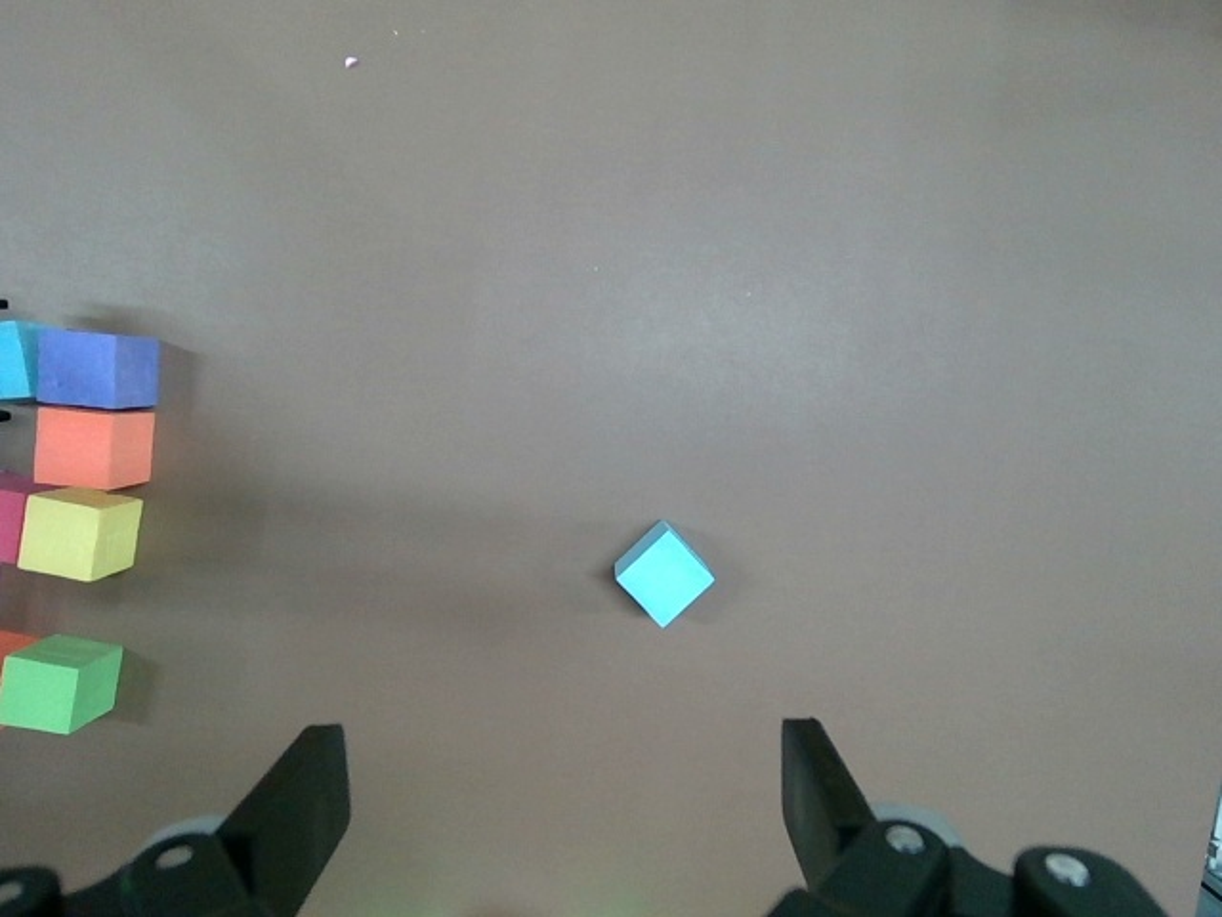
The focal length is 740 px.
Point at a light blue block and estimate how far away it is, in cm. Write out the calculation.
Pixel: (20, 335)
Edges: (21, 321), (21, 398)
Apparent span = 398 − 321 = 77 px
Physical span ≈ 6.0 cm
Depth = focal length × physical span ÷ apparent span = 740 × 6.0 ÷ 77 = 57.7 cm
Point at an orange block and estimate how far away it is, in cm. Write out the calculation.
Pixel: (100, 449)
Edges: (92, 487), (95, 411)
Apparent span = √((95 − 92)² + (487 − 411)²) = 76 px
Physical span ≈ 6.3 cm
Depth = focal length × physical span ÷ apparent span = 740 × 6.3 ÷ 76 = 61.3 cm
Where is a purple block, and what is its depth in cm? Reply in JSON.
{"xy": [14, 486], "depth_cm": 61.5}
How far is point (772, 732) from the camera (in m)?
0.692
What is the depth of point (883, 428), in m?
0.668
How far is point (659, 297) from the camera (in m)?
0.652
